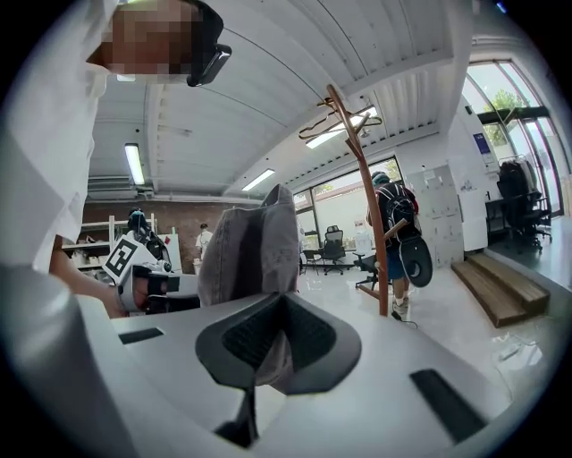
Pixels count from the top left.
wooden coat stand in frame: Yes
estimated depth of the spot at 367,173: 0.40 meters
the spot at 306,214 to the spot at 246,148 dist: 2.78 meters
